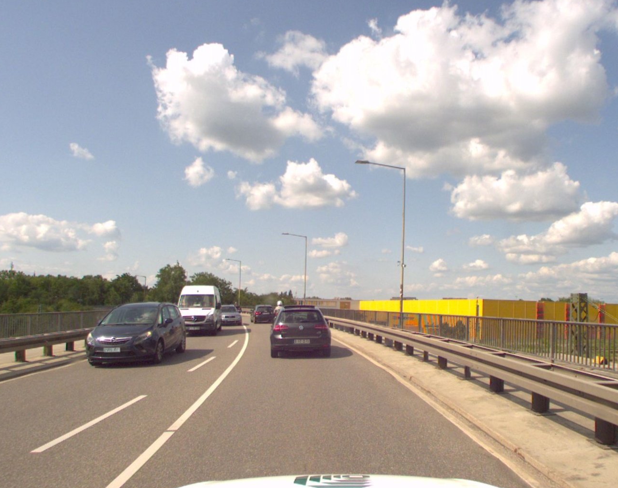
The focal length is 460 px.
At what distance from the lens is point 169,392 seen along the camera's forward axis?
797cm

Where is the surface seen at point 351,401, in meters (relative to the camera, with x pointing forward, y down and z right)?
(6.87, 2.37, 0.65)

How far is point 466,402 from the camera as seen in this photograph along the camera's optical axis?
6216 mm

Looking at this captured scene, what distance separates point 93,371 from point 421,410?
817 cm

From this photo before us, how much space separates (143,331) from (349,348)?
646 centimetres

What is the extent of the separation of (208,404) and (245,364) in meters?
4.72

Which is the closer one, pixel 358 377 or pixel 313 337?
pixel 358 377

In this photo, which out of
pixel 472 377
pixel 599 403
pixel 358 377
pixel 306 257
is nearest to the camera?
pixel 599 403

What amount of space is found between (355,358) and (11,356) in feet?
30.7

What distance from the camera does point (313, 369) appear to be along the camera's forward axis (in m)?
10.2

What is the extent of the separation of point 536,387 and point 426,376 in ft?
11.8

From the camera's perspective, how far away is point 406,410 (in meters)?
6.18

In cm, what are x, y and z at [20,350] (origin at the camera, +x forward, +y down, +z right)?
(1165, 263, -719)

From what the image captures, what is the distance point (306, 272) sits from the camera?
49449mm

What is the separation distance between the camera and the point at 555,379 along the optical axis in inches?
180

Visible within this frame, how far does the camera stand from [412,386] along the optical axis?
7926 mm

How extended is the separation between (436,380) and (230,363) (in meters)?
5.73

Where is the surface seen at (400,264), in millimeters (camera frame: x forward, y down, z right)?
(24234, 1079, 4833)

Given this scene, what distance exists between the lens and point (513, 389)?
22.6 feet

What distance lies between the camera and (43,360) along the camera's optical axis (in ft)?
40.8

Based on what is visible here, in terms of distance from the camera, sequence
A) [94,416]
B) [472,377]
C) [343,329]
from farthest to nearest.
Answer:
1. [343,329]
2. [472,377]
3. [94,416]

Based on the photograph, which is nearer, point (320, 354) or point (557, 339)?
point (557, 339)

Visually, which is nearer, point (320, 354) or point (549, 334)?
point (549, 334)
